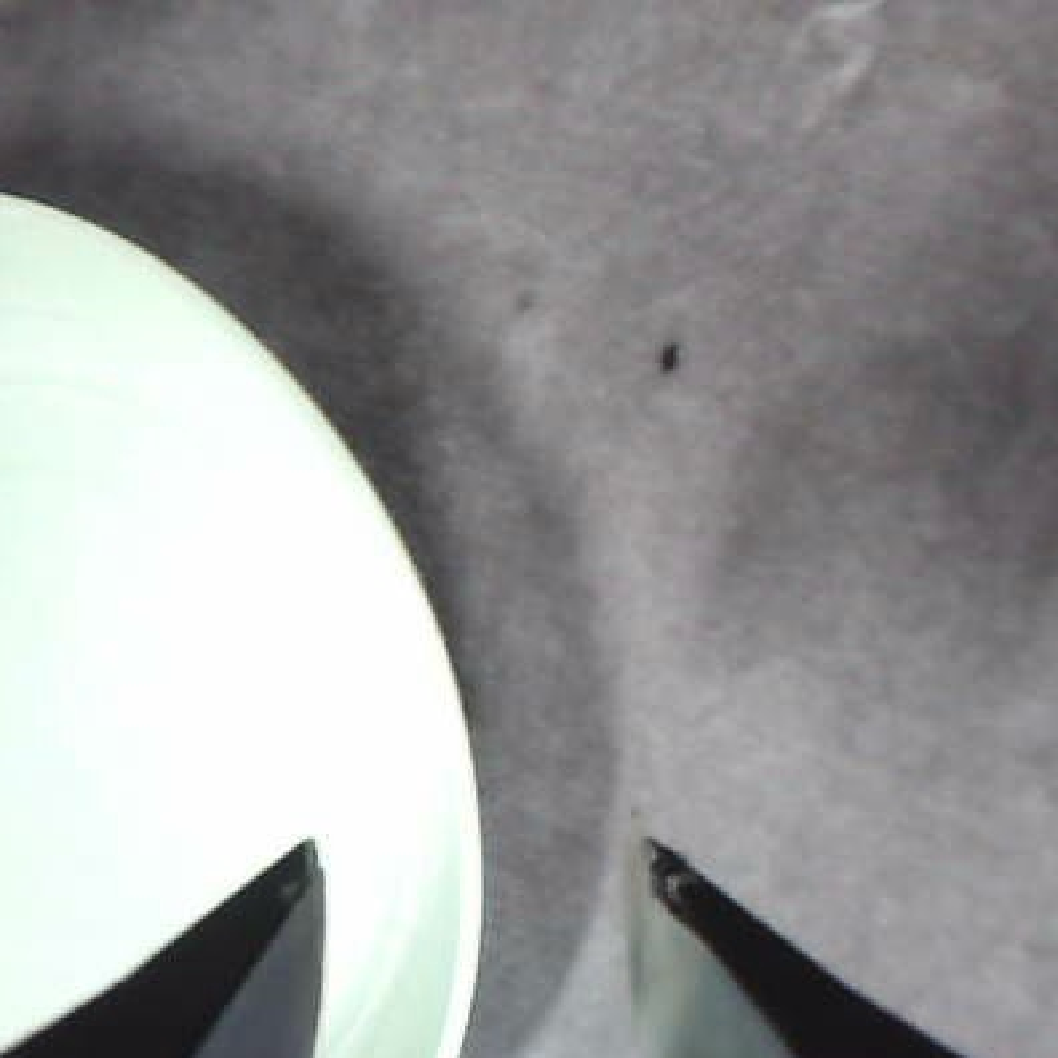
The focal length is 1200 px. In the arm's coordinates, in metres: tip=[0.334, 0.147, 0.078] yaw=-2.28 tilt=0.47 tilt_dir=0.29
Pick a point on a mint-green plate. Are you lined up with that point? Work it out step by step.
Mint-green plate: at (22, 615)
Spot straight below the gripper: (660, 779)
Gap right in the image ≈ -0.112 m
Gap up in the image ≈ 0.021 m
Image right, in the arm's axes = (cos(yaw), sin(yaw)) = (cos(-2.28), sin(-2.28)) = (-0.651, -0.759)
Image up, in the arm's axes = (-sin(yaw), cos(yaw)) = (0.759, -0.651)
Move = gap right × image right + gap up × image up = -0.112 × (-0.651, -0.759) + 0.021 × (0.759, -0.651) = (0.089, 0.071) m
New position = tip + move = (0.334, 0.147) + (0.089, 0.071) = (0.423, 0.218) m
Distance to move = √(0.089² + 0.071²) = 0.114 m
Lined up (within 0.02 m)? 0.114 ≥ 0.02, so no
